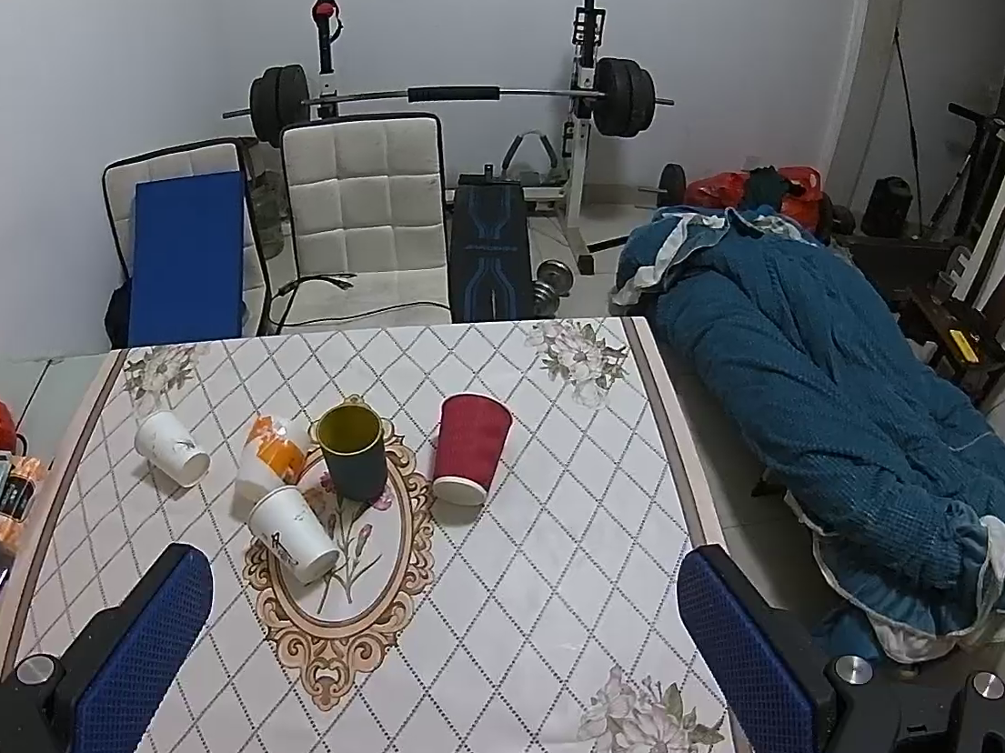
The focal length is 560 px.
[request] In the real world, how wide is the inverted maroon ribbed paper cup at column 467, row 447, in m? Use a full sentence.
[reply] The real width of the inverted maroon ribbed paper cup at column 467, row 447 is roughly 0.077 m.
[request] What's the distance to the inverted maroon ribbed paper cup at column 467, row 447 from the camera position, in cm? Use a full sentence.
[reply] In camera coordinates, the inverted maroon ribbed paper cup at column 467, row 447 has a depth of 62.2 cm.
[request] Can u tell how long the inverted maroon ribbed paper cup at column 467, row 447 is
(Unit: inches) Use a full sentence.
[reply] Taking its longest dimension, the inverted maroon ribbed paper cup at column 467, row 447 measures about 5.2 in.
